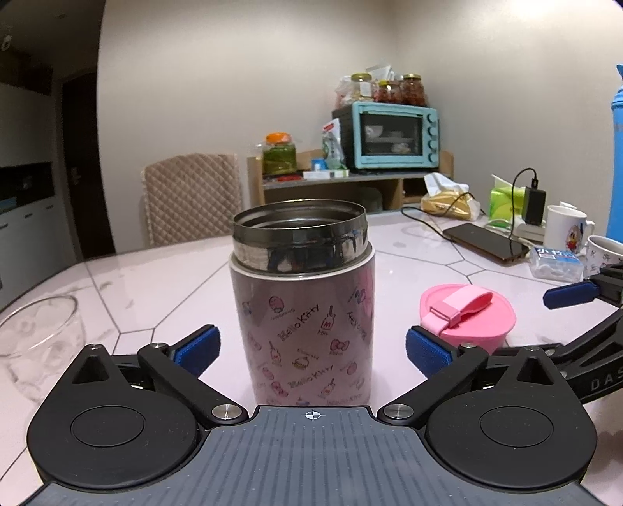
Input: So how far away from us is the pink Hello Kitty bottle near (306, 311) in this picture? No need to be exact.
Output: 14cm
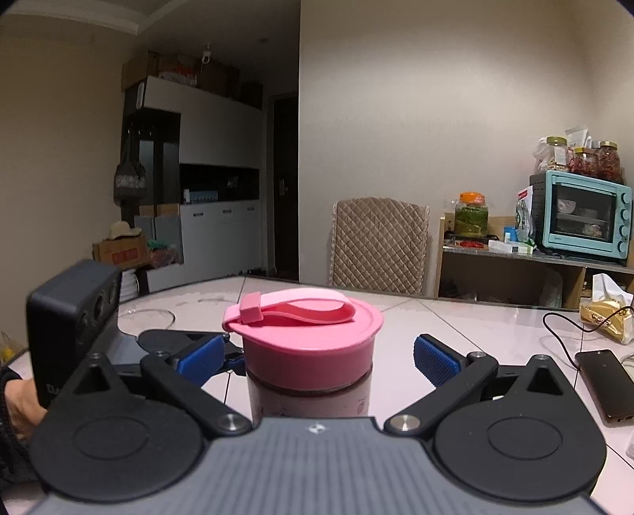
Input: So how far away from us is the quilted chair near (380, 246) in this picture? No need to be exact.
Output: 123cm
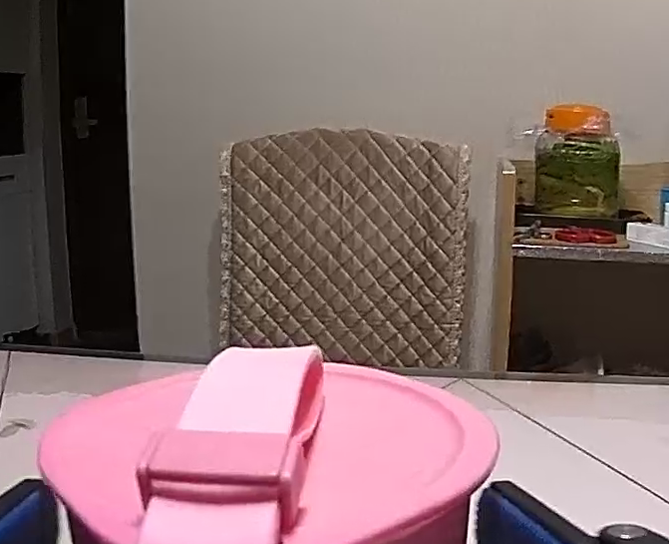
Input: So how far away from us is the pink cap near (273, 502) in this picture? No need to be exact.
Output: 10cm
